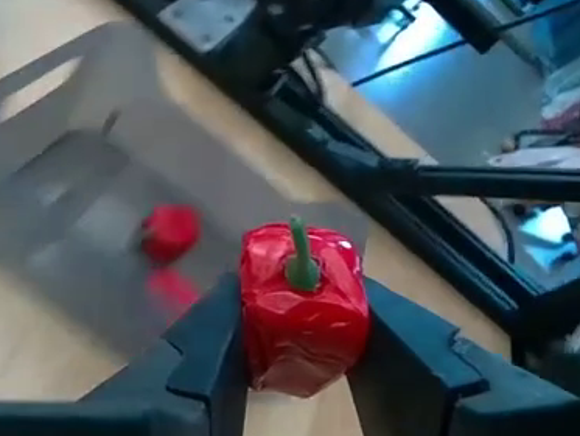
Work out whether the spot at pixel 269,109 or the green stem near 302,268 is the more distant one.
The spot at pixel 269,109, it's more distant.
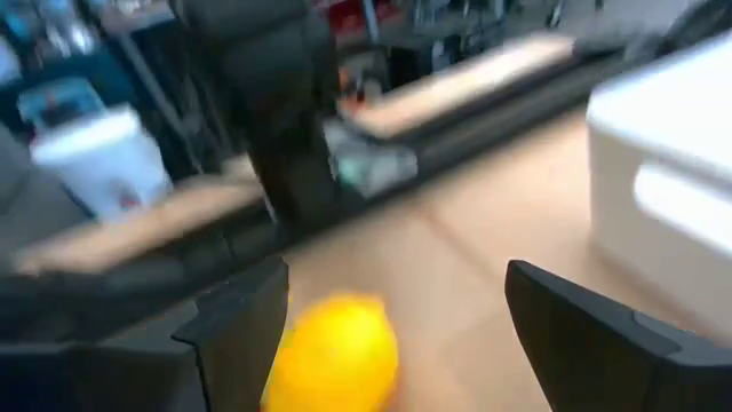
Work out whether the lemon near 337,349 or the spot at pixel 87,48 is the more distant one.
The spot at pixel 87,48, it's more distant.
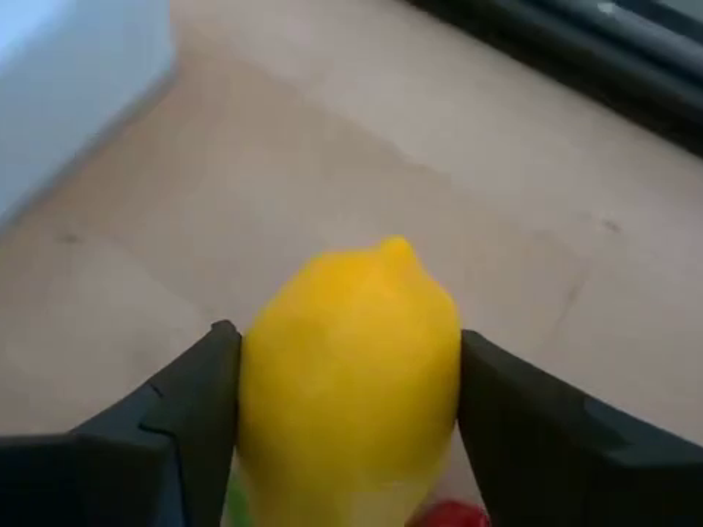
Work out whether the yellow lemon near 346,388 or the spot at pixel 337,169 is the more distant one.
The spot at pixel 337,169, it's more distant.
